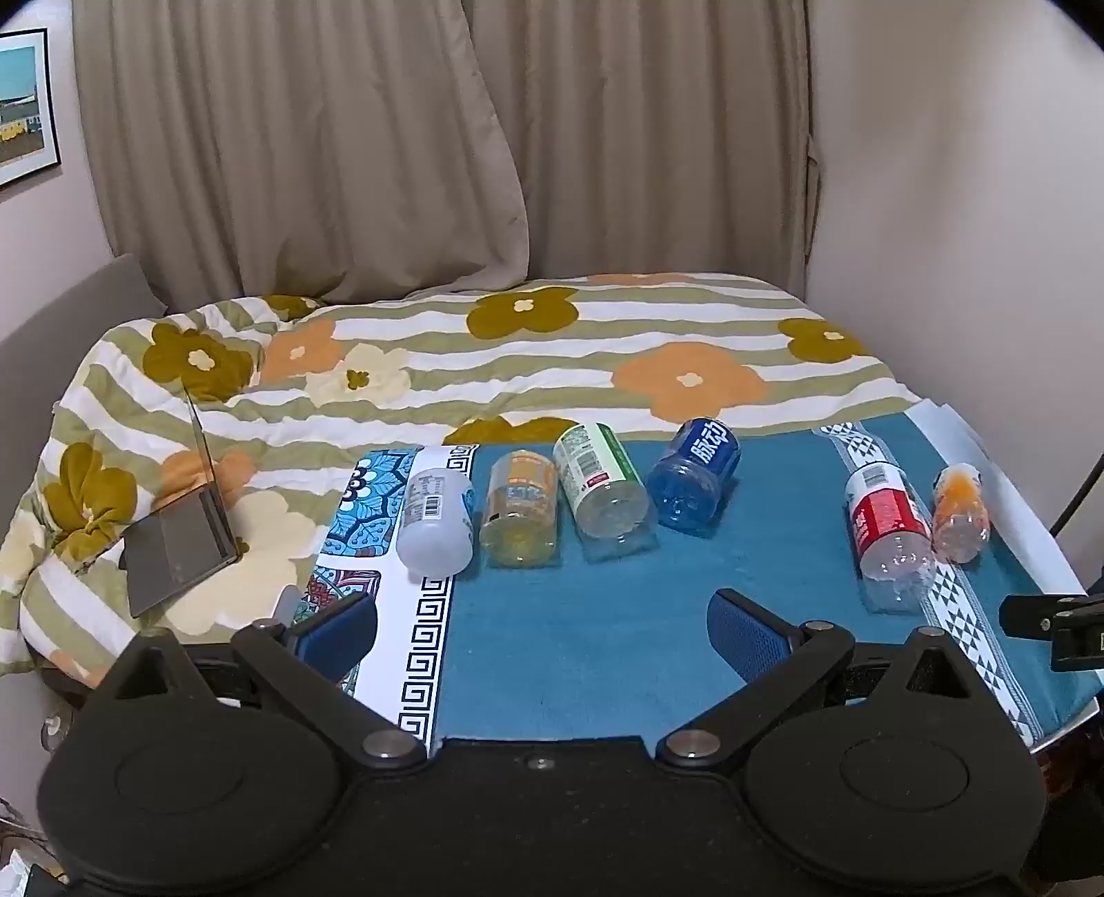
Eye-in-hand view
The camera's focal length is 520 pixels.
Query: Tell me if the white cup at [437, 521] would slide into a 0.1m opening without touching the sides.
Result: yes
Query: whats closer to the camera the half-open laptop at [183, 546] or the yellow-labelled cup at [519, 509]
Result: yellow-labelled cup
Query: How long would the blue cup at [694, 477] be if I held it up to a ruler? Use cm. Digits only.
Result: 10.3
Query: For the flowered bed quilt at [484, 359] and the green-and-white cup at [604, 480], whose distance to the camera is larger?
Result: flowered bed quilt
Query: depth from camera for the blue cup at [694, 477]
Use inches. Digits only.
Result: 15.7
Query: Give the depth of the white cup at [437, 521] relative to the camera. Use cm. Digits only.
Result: 38.2
